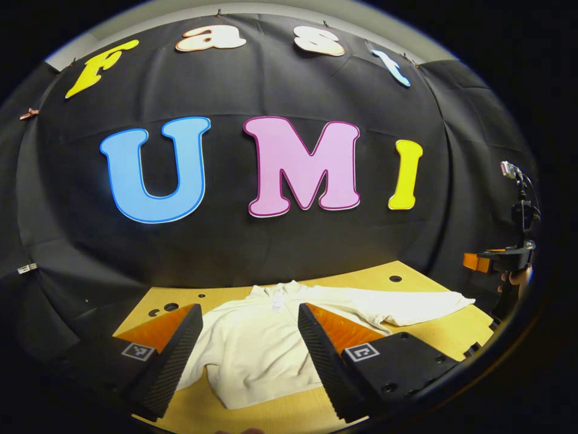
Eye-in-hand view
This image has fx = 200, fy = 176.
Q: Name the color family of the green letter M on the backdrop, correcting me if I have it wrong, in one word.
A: Pink
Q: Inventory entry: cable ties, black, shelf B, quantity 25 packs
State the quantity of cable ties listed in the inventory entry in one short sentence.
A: The entry lists 25 packs of cable ties.
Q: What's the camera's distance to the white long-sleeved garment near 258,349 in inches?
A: In camera coordinates, the white long-sleeved garment near 258,349 has a depth of 13.5 inches.
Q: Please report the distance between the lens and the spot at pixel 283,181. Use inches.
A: The depth of the spot at pixel 283,181 is 19.7 inches.
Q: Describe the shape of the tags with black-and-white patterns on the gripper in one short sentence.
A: The patterned tags are square.
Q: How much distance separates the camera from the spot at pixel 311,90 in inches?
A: The distance from the camera to the spot at pixel 311,90 is 17.8 inches.
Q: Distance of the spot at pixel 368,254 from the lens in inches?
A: The spot at pixel 368,254 has a depth from the camera of 26.5 inches.
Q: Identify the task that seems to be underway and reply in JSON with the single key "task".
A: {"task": "handling or folding a garment on a table"}
